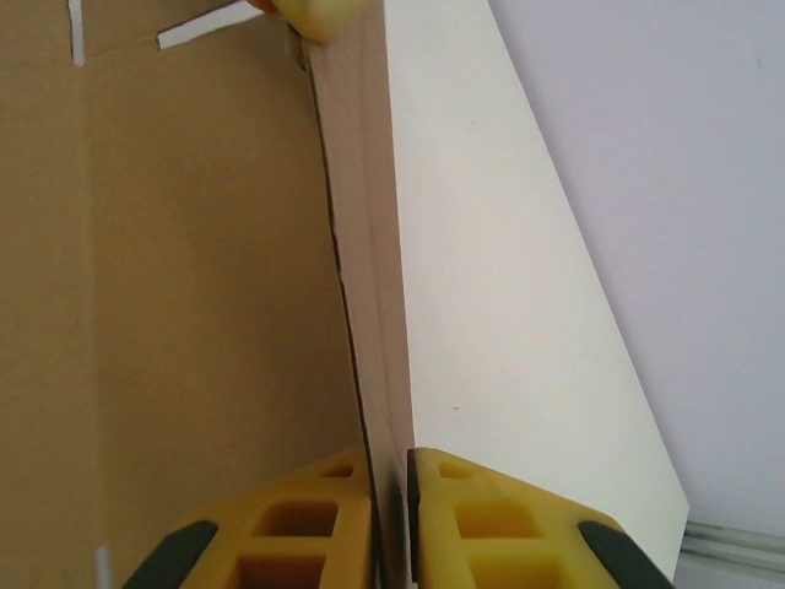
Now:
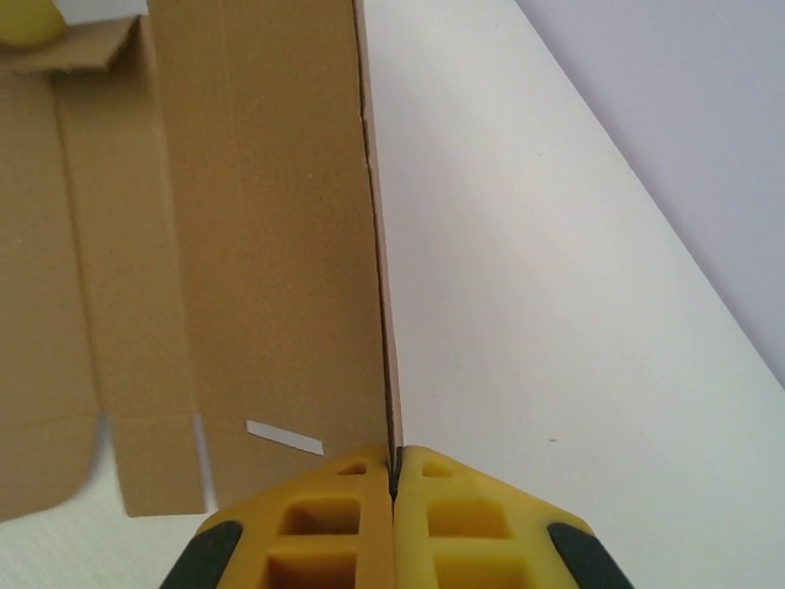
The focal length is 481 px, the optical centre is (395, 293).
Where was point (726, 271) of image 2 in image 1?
[609, 260]
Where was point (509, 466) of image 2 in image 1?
[414, 433]
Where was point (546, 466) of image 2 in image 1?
[446, 433]
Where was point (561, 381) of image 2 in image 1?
[467, 351]
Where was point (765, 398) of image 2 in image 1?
[620, 374]
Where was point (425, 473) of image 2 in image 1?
on the gripper
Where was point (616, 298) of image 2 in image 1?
[521, 276]
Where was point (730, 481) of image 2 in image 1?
[587, 445]
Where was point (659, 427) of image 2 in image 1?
[541, 398]
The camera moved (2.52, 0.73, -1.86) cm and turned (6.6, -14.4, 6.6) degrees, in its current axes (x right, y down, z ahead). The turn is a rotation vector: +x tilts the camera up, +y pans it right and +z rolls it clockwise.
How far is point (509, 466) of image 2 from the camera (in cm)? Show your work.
In image 1: (414, 433)
Lens distortion: small
Without the rotation = (414, 433) rotated by (-6.6, 14.4, -6.6) degrees = (564, 493)
Disparity in x = 564 - 509 = 55 px
Pixels from centre = 564 - 395 = 169 px
Depth = (focal length * move right - pixels from centre * move ahead) / disparity = (481 * 2.52 - 169 * (-1.86)) / 55 = (1212.12 - (-314.34)) / 55 = 1526.46 / 55 = 27.8 cm
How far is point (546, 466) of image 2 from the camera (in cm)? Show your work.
In image 1: (446, 433)
Lens distortion: small
Without the rotation = (446, 433) rotated by (-6.6, 14.4, -6.6) degrees = (601, 492)
Disparity in x = 601 - 546 = 55 px
Pixels from centre = 601 - 395 = 206 px
Depth = (focal length * move right - pixels from centre * move ahead) / disparity = (481 * 2.52 - 206 * (-1.86)) / 55 = (1212.12 - (-383.16)) / 55 = 1595.28 / 55 = 29.0 cm
